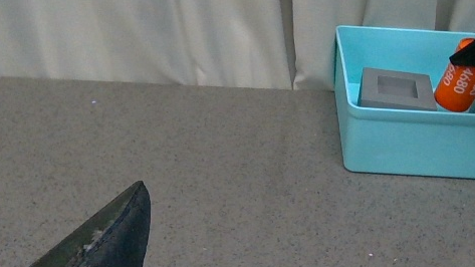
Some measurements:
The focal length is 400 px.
The blue box @ [403, 142] is located 39.0 centimetres from the end effector's fingertips.
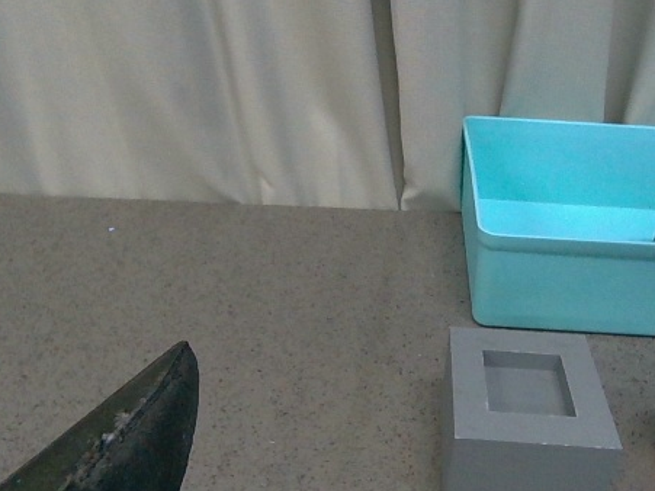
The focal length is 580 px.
The square-recessed cube @ [532, 445] is located 23.9 centimetres from the end effector's fingertips.
